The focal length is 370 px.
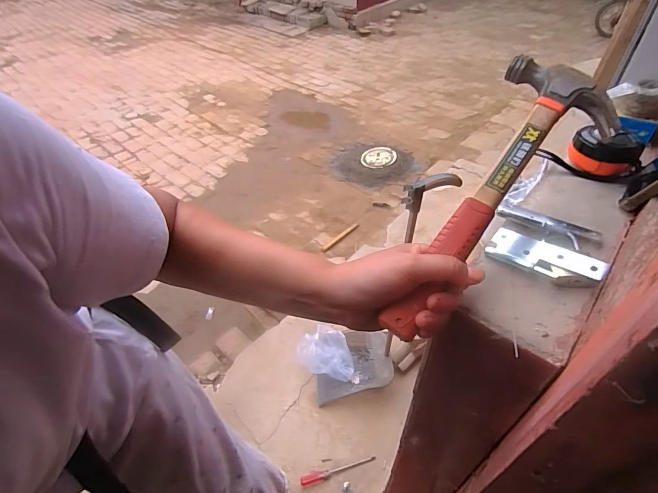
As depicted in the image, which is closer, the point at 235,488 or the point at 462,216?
the point at 462,216

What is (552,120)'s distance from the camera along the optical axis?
330 mm

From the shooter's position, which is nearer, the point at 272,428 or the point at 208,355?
the point at 272,428

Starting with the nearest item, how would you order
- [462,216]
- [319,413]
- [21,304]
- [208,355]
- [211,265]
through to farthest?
[21,304] → [462,216] → [211,265] → [319,413] → [208,355]

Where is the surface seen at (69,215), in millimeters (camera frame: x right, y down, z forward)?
(-152, -18, 216)

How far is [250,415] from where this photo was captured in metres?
1.28

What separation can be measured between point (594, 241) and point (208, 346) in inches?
67.72

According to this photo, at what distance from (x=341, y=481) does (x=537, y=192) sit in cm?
106.2

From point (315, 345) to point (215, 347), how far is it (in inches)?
26.11

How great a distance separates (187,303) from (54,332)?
6.491 ft

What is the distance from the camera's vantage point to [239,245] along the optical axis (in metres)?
0.34

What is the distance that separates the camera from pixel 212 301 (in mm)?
2056

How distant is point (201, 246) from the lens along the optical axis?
345 millimetres

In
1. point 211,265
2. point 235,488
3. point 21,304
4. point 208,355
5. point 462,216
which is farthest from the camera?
point 208,355

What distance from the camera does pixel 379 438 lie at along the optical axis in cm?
120.2

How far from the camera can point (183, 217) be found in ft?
1.18

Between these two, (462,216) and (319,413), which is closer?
(462,216)

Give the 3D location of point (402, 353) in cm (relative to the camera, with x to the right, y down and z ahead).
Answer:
(26.8, 39.0, 134.5)

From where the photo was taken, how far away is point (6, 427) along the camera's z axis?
22.6cm

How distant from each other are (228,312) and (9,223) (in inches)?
74.83

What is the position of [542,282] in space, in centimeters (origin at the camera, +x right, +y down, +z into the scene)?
(19.2, 3.3, 33.3)

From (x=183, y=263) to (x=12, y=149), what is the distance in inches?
7.46

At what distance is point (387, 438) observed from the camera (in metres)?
1.20
